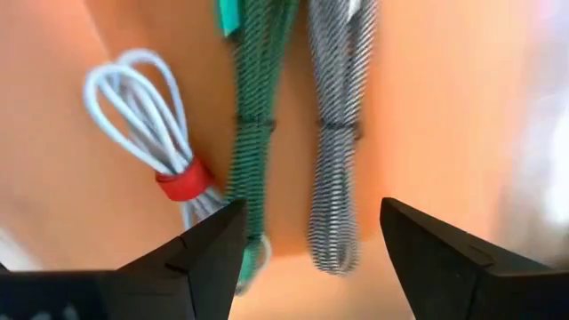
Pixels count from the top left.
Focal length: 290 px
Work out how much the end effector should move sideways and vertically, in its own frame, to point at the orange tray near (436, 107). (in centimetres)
right 5.7 and up 3.2
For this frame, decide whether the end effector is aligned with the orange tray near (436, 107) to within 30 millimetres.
No.
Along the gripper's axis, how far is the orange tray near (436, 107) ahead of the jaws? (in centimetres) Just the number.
3.7
